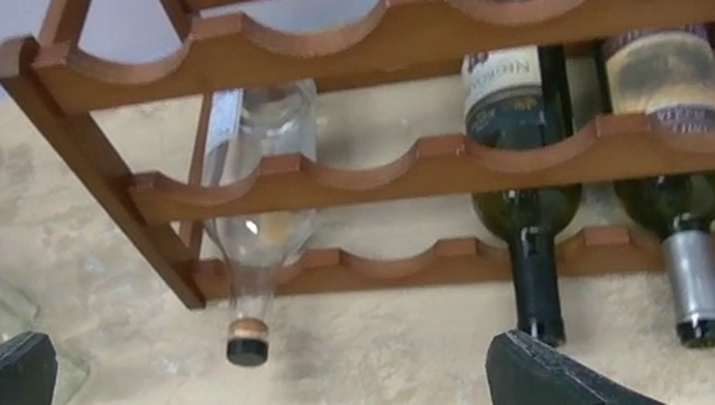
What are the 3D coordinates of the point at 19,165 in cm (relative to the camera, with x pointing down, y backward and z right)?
(-3.8, -71.8, -34.3)

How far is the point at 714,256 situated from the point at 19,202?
58.9 cm

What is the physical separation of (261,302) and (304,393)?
74mm

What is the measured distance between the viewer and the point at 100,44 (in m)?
0.74

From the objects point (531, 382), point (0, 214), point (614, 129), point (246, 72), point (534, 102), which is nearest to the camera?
point (531, 382)

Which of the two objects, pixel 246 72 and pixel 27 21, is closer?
pixel 246 72

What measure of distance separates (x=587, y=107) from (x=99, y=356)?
1.422 feet

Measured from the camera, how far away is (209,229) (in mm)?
542

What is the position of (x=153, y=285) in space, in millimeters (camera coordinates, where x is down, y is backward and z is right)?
(69, -599, -172)

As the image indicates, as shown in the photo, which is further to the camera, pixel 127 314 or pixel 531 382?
pixel 127 314

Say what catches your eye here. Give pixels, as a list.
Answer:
- clear bottle (258, 124)

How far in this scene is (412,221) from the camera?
58.5 centimetres

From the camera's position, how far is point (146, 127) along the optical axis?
70.9cm

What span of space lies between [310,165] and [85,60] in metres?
0.14

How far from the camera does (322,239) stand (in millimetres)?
592

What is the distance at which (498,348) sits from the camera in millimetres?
149

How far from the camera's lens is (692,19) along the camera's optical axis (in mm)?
340

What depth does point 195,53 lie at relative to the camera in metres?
0.36
